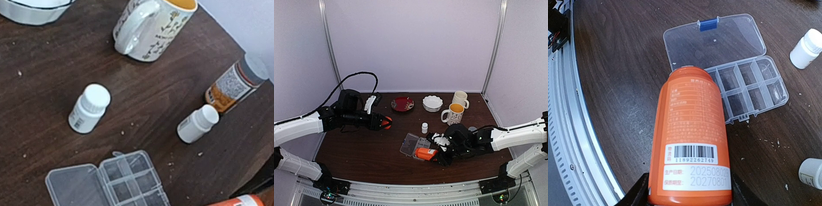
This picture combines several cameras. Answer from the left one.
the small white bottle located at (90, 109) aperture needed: 0.033 meters
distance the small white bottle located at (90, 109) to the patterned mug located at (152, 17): 0.165 meters
